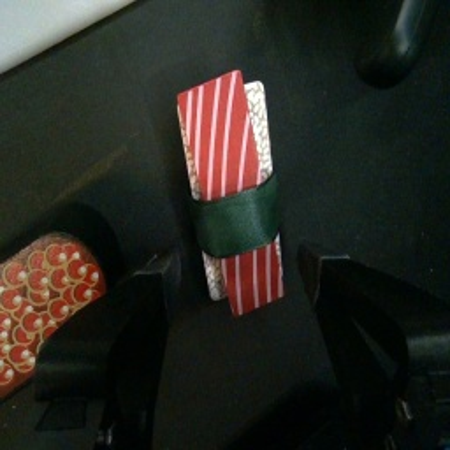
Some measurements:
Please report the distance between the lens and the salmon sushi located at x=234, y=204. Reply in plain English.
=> The estimated depth of the salmon sushi located at x=234, y=204 from the camera is 0.11 m.
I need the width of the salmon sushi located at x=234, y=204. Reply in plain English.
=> To grasp the salmon sushi located at x=234, y=204, the gripper must open about 0.04 m.
